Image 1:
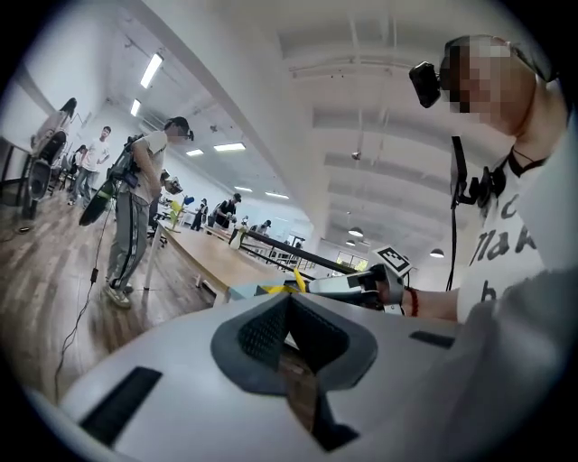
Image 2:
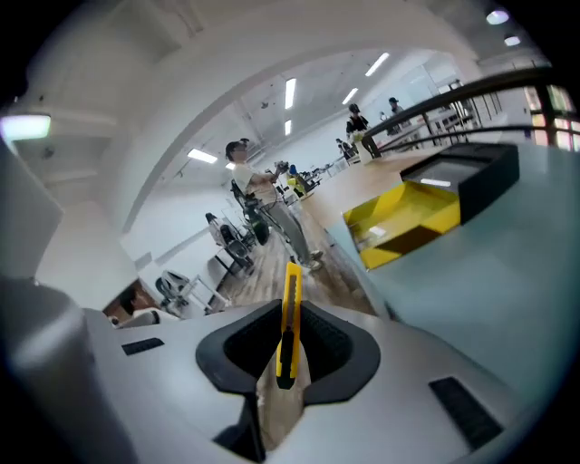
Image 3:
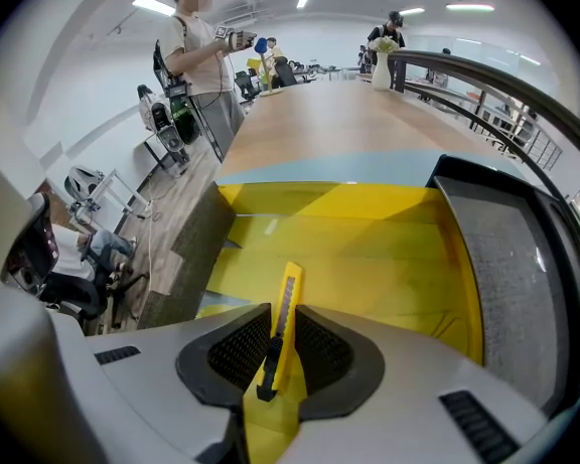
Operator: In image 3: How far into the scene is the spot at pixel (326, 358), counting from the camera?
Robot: 0.07 m
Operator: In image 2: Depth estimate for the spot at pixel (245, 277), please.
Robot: 2.71 m
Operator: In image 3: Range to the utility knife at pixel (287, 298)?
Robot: 0.11 m
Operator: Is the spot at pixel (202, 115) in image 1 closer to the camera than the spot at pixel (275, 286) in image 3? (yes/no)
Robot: No
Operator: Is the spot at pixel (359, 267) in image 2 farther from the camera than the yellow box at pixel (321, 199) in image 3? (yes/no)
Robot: Yes
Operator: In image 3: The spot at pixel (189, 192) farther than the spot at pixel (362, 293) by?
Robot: 1.55 m
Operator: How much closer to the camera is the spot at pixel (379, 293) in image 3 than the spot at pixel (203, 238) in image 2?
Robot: 3.31 m
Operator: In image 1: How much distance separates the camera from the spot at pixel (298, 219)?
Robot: 5.54 m
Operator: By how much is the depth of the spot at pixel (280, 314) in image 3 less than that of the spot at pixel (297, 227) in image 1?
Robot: 5.42 m
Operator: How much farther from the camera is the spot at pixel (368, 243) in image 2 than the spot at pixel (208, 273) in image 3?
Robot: 0.14 m
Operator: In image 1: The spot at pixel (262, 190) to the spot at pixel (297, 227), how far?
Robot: 2.22 m
